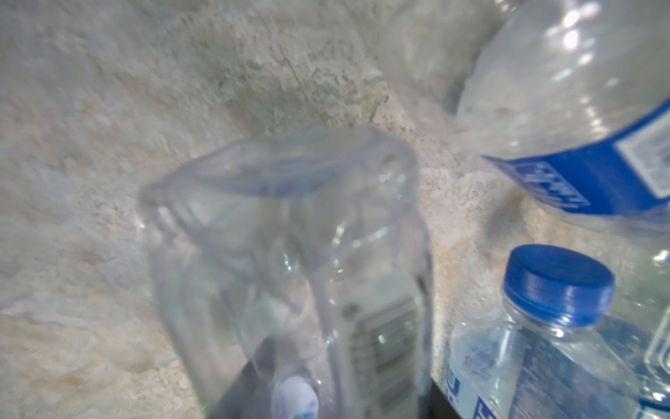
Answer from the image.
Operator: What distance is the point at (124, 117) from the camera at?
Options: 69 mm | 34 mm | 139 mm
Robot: 69 mm
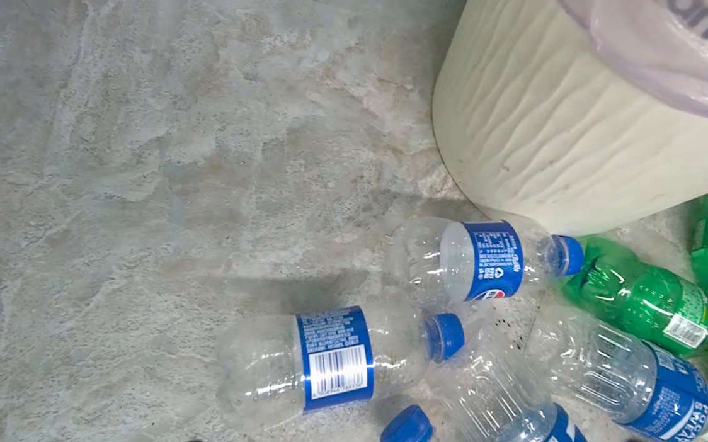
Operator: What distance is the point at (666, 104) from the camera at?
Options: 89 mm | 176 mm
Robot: 176 mm
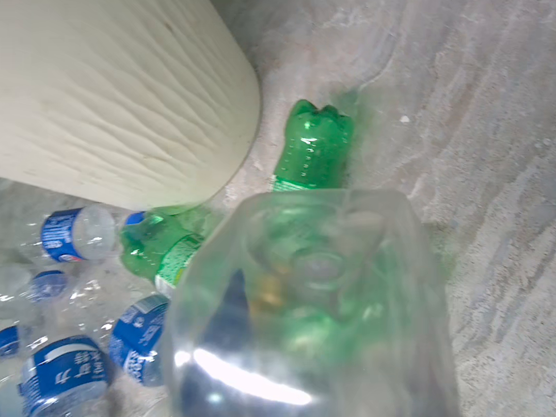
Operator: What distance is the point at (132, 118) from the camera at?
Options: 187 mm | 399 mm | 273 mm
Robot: 273 mm
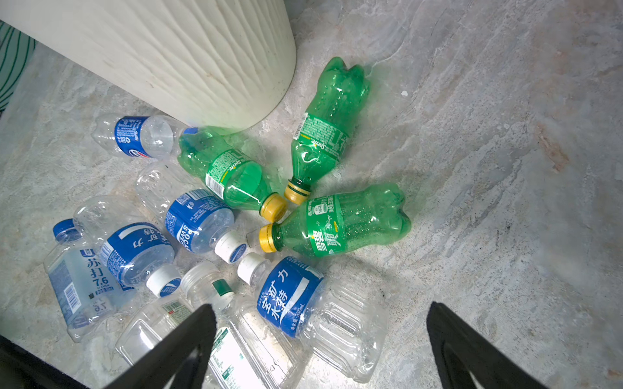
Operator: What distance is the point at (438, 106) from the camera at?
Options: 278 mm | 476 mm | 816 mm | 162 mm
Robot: 278 mm
